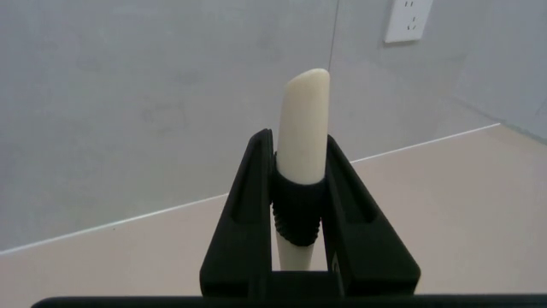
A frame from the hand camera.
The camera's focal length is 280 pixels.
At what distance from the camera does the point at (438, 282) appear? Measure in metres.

0.427 metres

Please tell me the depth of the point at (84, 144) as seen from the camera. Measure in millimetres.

394 millimetres

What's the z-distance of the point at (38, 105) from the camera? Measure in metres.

0.349 metres

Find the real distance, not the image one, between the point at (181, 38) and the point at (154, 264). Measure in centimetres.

34.3 centimetres

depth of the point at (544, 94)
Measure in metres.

0.778 metres

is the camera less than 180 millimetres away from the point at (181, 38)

No

